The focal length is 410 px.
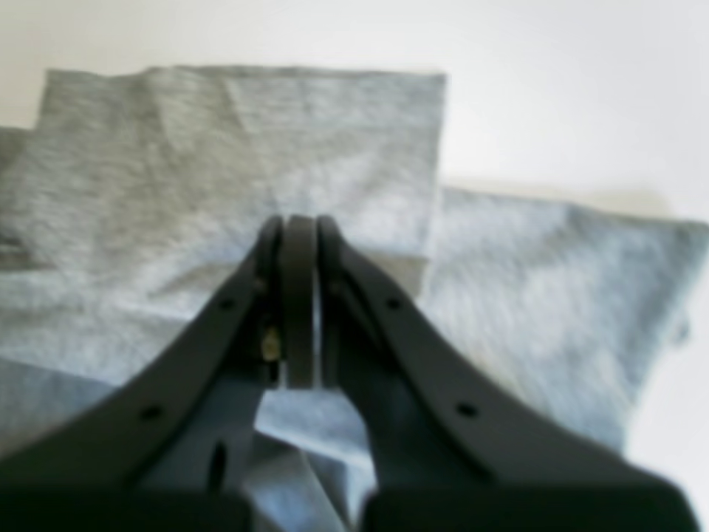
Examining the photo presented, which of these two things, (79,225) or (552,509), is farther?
(79,225)

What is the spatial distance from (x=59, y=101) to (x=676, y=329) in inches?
11.20

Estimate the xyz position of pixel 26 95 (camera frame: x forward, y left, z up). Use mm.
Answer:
(175, 155, 81)

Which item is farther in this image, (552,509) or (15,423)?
(15,423)

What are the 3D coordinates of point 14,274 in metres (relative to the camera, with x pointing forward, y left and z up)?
(0.151, 0.139, -0.003)

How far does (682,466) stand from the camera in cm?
17.3

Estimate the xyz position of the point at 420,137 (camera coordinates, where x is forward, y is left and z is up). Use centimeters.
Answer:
(18.3, -2.8, 5.6)

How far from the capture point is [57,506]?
0.035 m

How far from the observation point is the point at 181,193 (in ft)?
0.564

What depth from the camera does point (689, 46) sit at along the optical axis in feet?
0.626

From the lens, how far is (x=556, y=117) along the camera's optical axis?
7.32 inches

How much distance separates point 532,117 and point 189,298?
16.6cm

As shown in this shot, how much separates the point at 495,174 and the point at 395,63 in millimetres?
67

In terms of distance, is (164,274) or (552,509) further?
(164,274)

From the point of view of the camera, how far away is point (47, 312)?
15.1 cm

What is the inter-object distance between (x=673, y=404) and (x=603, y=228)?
75mm

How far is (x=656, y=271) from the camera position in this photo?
0.571ft

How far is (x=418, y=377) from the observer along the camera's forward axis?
6.5 cm

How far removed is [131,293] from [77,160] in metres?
0.071

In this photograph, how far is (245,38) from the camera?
182mm

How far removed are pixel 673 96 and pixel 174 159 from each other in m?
0.219
